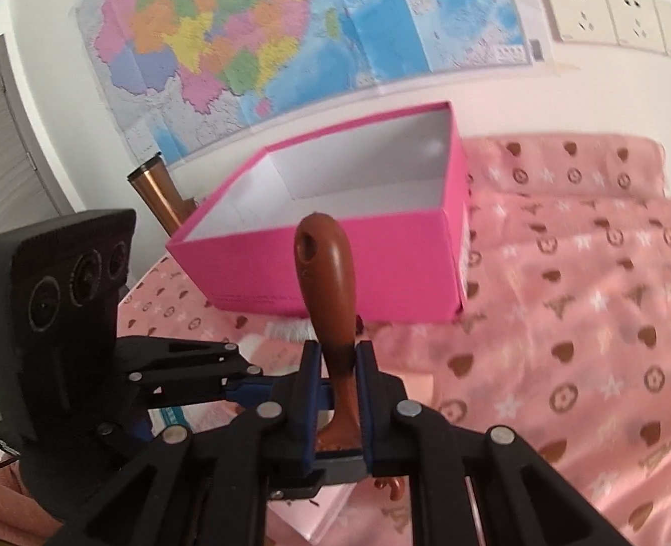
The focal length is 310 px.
<question>Which has the larger distance to the camera, the spot at pixel 211,230 or the spot at pixel 444,103?</question>
<answer>the spot at pixel 211,230</answer>
<question>Tell me the distance between the camera and the spot at pixel 587,250.</question>
<answer>21.3 centimeters</answer>
<question>Depth of the spot at pixel 331,305 from the viewer?</question>
<answer>11.5 centimeters</answer>
<question>is the spot at pixel 528,85 nearer to camera compared to the spot at pixel 248,413</question>
<answer>no</answer>
<question>Range to the spot at pixel 240,483?</question>
<answer>5.2 centimeters</answer>
<question>Give me the direct distance from the spot at pixel 331,305 to the spot at pixel 587,250.</question>
<answer>25.4 centimeters</answer>
